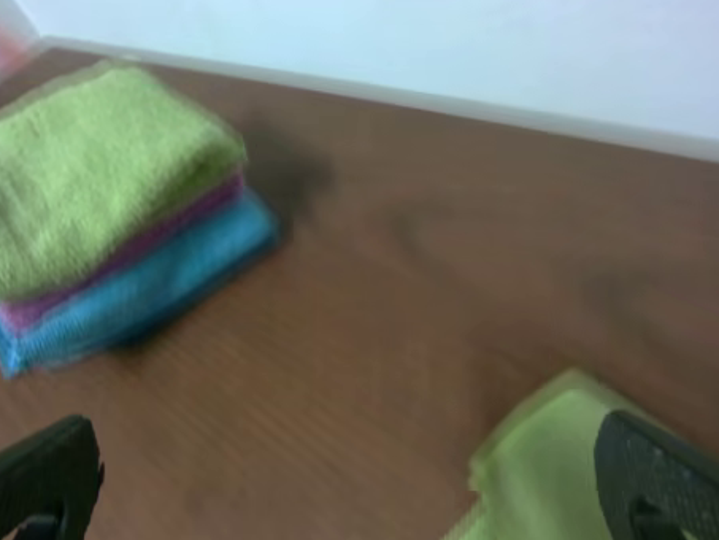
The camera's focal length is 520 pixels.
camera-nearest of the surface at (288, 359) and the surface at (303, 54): The surface at (288, 359)
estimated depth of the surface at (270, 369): 25.7 cm
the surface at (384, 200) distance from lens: 31.2 cm
